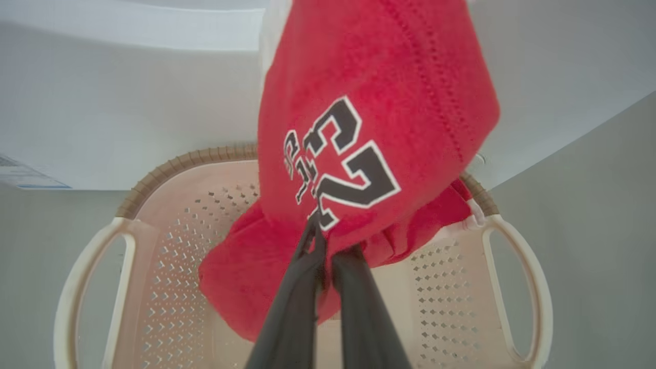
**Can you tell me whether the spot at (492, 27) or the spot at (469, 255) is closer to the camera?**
the spot at (492, 27)

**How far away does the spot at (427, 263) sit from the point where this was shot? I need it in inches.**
9.7in

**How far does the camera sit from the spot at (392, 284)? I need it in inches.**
11.3in

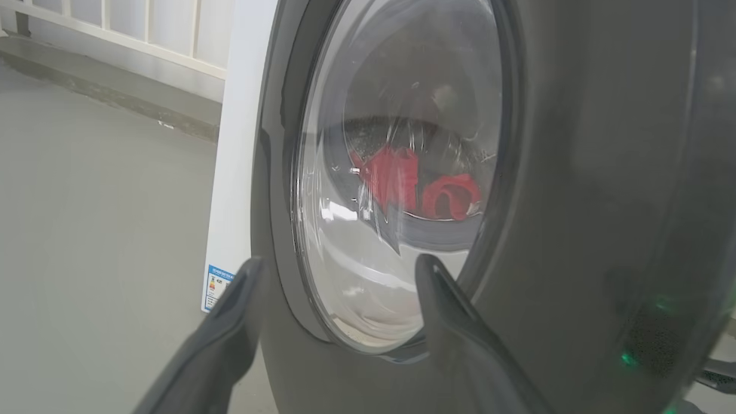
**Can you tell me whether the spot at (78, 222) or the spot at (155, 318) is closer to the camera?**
the spot at (155, 318)

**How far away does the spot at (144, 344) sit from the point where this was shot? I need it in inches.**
20.7in

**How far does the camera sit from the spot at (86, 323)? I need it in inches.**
20.3in

